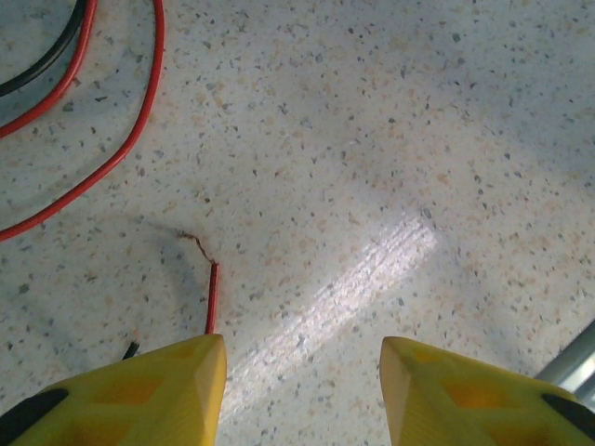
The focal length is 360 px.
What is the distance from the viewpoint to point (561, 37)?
0.163 m

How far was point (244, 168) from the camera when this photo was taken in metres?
0.146

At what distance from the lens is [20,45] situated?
129mm

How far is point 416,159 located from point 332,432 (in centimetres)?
12.7

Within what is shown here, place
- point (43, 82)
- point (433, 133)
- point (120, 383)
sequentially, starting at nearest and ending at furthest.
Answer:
point (120, 383)
point (43, 82)
point (433, 133)

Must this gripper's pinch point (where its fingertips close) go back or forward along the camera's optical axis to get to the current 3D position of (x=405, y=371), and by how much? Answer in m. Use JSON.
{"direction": "back", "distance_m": 0.021}

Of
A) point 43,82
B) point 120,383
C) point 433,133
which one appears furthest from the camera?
point 433,133

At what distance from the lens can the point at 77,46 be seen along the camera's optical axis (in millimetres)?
130

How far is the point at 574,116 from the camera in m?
0.167

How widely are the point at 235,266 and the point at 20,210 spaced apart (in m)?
0.083

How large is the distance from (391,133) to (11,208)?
0.152 m

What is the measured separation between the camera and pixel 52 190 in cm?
13.5

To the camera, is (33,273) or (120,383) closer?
(120,383)

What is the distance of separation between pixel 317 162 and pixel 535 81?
10.8cm

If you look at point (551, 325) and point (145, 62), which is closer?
point (145, 62)

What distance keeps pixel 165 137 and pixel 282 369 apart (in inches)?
4.21

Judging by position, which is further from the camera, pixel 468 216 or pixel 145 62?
pixel 468 216

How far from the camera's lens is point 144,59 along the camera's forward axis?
0.447 feet

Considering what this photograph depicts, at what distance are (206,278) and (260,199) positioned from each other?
39mm

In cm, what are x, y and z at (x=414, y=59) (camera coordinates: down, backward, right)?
(-6.9, -15.3, 5.0)

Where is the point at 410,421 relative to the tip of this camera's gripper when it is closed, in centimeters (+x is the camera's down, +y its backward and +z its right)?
(0.4, 2.4, 2.1)

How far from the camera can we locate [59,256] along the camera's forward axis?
5.40 inches

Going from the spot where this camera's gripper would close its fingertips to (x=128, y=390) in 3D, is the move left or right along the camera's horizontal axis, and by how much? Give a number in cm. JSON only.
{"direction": "left", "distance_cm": 3.5}

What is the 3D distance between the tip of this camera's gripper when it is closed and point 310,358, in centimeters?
6.8

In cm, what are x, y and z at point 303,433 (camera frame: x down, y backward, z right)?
(9.3, -15.9, 0.3)

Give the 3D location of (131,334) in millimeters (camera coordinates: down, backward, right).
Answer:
(45, -144, -66)

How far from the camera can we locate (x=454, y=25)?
15.4 centimetres
